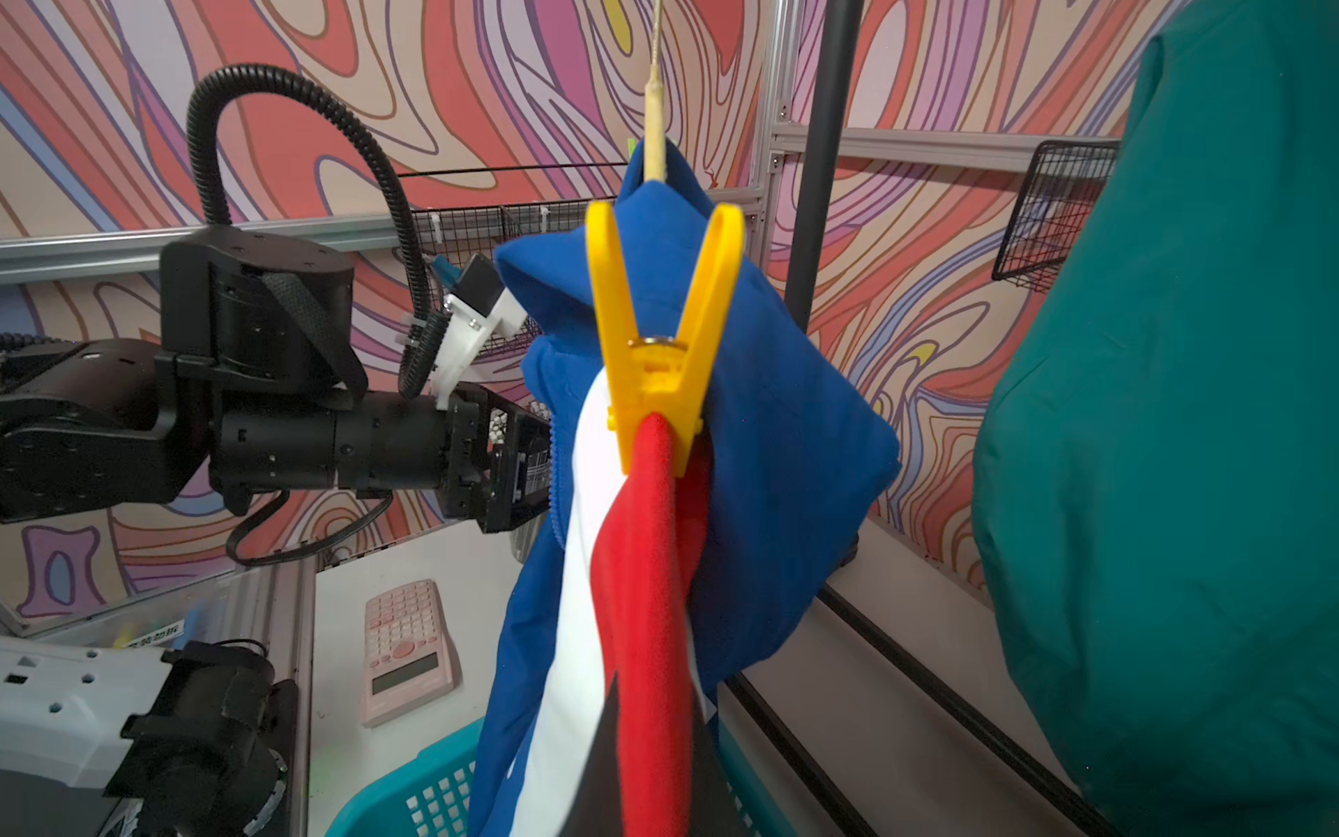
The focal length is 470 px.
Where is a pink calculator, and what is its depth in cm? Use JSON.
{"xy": [406, 667], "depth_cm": 48.1}
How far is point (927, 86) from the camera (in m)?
0.54
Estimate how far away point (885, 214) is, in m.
0.62
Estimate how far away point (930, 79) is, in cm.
53.4
